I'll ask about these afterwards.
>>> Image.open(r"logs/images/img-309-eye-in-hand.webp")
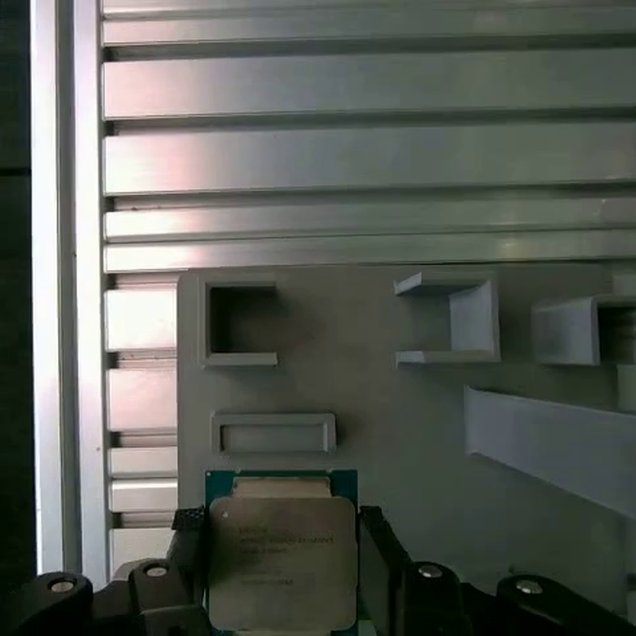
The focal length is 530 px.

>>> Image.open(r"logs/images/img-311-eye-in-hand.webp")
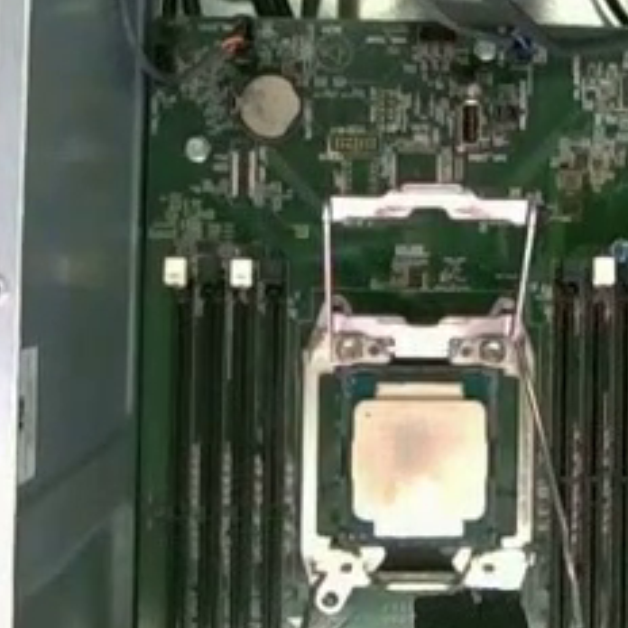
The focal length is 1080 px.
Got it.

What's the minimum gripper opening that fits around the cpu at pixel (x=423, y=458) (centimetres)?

4.4

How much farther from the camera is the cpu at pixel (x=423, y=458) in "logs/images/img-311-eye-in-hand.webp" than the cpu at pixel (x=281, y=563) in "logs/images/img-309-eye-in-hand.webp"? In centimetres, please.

19.6

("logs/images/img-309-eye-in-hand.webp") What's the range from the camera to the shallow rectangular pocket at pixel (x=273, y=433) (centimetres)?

24.9

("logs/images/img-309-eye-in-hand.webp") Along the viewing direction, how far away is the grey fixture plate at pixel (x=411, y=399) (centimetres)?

25.8

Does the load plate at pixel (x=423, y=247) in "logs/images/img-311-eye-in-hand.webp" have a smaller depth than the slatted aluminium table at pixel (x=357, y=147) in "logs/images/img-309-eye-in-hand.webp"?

Nope

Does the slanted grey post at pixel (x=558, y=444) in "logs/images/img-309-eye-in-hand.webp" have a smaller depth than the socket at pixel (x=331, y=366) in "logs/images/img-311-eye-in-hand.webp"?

Yep

